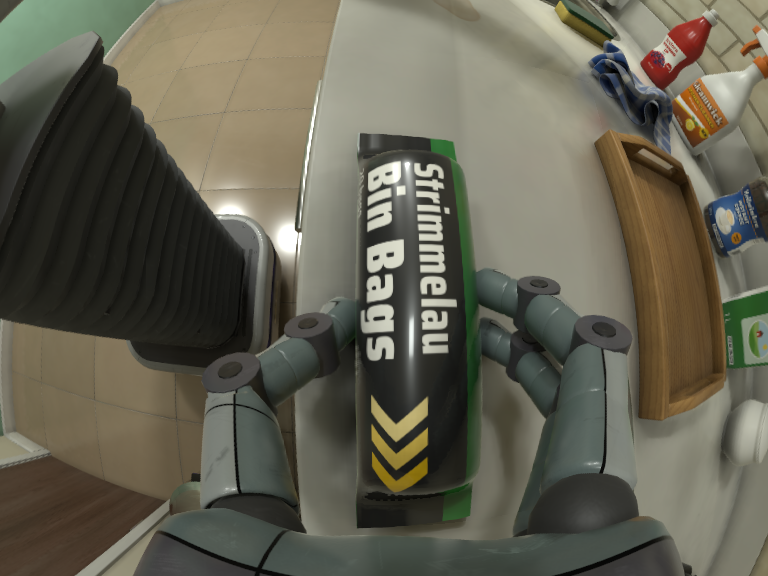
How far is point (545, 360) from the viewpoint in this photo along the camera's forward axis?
93 millimetres

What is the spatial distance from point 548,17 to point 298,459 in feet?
1.955

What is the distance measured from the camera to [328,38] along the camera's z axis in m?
1.360

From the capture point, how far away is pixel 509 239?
0.170 meters

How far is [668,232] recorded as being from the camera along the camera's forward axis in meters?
0.196

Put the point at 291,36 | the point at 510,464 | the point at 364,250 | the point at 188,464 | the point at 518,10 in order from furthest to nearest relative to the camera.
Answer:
1. the point at 291,36
2. the point at 188,464
3. the point at 518,10
4. the point at 510,464
5. the point at 364,250

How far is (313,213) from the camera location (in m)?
0.154

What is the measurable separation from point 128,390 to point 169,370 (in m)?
0.461

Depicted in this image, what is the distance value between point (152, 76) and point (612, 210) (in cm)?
224.2

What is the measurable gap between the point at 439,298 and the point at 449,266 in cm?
1.2

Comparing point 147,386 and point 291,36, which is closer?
point 147,386

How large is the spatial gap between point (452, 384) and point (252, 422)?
0.062 metres

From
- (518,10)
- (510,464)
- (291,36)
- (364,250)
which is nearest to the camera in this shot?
(364,250)

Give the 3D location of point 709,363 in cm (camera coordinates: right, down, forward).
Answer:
(34.2, 7.9, 17.8)

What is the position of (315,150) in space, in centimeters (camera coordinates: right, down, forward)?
(-4.0, -8.1, 16.3)

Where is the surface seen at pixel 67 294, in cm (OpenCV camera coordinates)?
(-32.1, 0.7, 18.7)

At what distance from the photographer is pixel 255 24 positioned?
1334 millimetres

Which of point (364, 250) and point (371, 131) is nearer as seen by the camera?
point (364, 250)

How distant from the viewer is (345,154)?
16.5cm

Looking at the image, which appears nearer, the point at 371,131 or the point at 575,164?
the point at 371,131

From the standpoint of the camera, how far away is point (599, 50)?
0.288 metres

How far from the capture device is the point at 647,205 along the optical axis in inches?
7.73

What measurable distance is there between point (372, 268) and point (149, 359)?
896 mm
